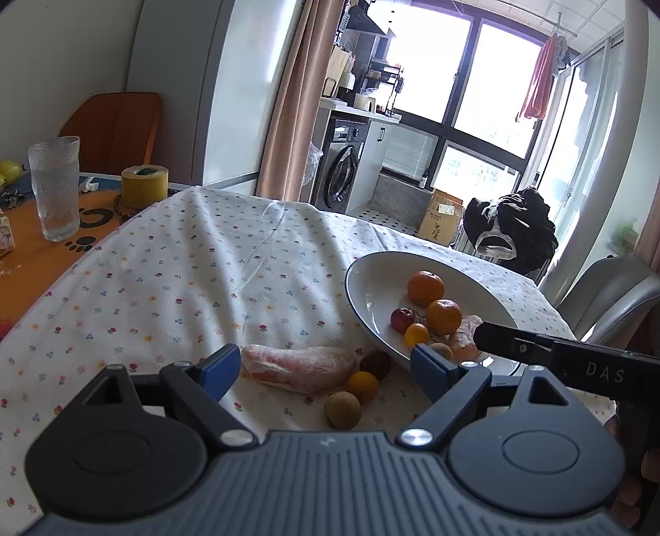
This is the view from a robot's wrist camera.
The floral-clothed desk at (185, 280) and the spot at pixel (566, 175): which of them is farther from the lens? I'd go with the spot at pixel (566, 175).
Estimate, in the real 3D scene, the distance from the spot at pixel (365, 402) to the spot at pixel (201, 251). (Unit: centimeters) Just about 24 cm.
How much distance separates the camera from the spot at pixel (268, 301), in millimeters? 303 mm.
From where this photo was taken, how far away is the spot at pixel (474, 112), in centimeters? Around 223 cm.
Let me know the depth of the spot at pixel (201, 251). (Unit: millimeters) Approximately 334 mm.
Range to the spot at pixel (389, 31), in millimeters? The spot at pixel (389, 31) sits about 1870 mm away.
